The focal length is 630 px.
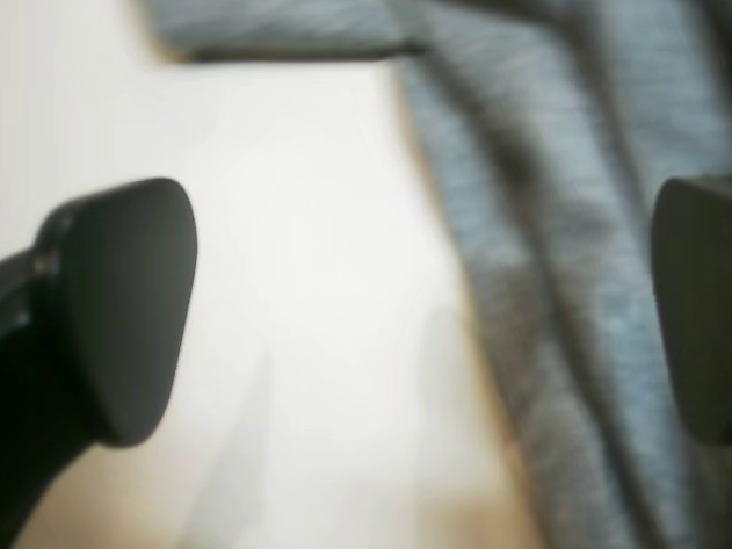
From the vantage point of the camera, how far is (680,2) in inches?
7.44

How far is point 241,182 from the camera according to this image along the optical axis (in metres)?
0.23

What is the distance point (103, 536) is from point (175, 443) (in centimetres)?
3.5

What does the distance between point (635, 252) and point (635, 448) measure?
55 mm

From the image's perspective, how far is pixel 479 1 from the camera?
0.22 m

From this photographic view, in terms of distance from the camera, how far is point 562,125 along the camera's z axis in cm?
19.1

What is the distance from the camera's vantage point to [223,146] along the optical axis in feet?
0.76

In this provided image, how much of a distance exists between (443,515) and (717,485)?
0.08m

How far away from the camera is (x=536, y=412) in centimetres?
17.9

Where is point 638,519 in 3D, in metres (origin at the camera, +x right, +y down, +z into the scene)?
(0.073, 0.066, 0.165)

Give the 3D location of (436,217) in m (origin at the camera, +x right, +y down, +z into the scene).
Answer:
(0.024, -0.019, 0.211)

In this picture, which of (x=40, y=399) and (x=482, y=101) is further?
(x=482, y=101)

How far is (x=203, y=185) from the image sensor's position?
23.2 centimetres

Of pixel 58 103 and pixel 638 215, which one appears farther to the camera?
pixel 58 103

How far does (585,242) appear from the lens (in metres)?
0.18

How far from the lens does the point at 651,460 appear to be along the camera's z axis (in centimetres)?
16.0

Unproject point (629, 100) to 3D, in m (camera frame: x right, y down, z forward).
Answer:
(0.082, -0.054, 0.186)

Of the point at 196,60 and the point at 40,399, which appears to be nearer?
the point at 40,399

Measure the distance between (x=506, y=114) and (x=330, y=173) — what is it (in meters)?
0.07

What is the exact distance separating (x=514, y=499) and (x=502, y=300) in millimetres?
58

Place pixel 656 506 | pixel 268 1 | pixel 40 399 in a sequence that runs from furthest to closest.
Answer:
pixel 268 1, pixel 656 506, pixel 40 399

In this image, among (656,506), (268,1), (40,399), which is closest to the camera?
(40,399)

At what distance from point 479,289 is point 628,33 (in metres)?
0.09
